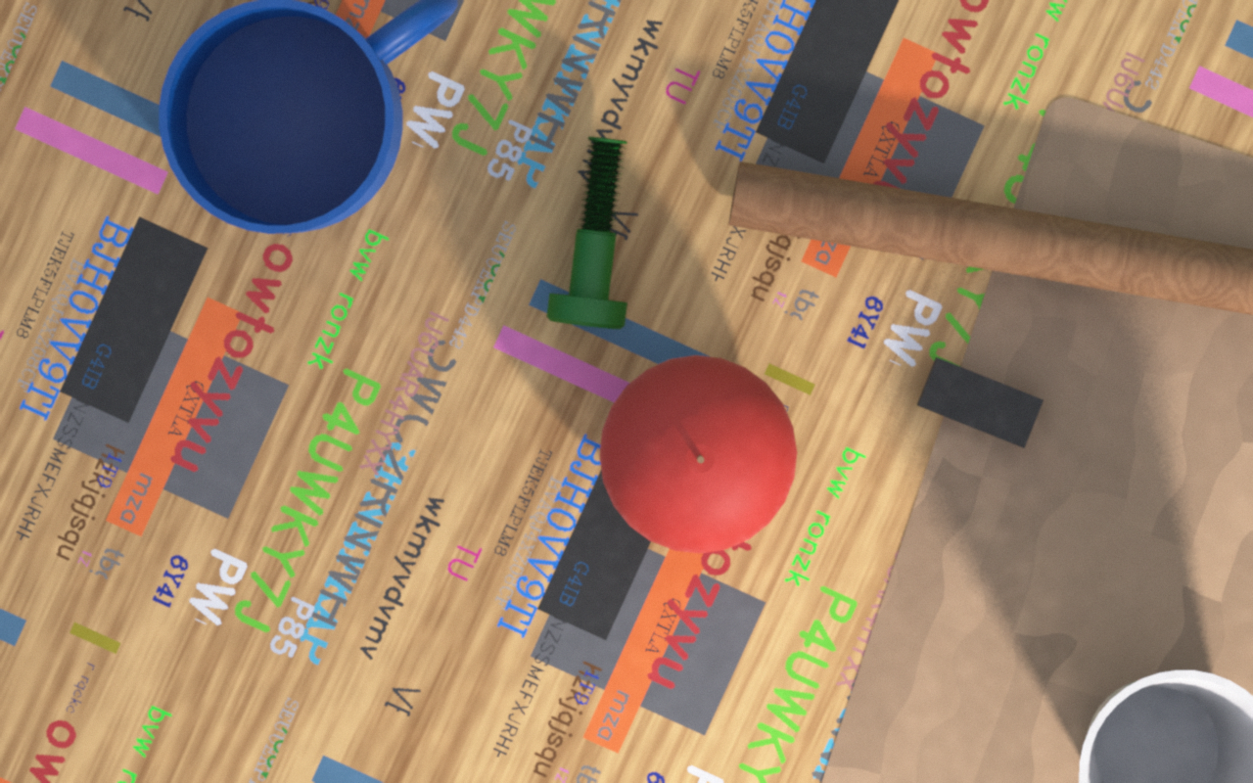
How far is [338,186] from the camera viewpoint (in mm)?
1974

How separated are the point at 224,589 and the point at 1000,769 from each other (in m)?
0.31

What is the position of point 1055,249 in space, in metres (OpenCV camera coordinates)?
(0.164, -0.055, 1.955)

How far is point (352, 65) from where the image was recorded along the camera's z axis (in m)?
1.97

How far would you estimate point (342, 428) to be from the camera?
1981 millimetres

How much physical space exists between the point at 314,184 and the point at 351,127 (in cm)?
2.6

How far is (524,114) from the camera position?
1977mm

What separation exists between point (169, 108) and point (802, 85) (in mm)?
253

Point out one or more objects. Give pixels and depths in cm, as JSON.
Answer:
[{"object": "bolt", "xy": [594, 248], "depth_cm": 195.6}, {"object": "mug", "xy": [287, 112], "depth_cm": 197.3}]

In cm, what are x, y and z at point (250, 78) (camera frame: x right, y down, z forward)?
(-14.5, -12.1, 197.2)

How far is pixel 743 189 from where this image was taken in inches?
76.89

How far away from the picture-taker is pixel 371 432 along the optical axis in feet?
6.50

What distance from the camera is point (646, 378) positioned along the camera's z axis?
193.4cm

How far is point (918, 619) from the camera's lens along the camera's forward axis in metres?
1.99

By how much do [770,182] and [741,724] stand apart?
0.21m
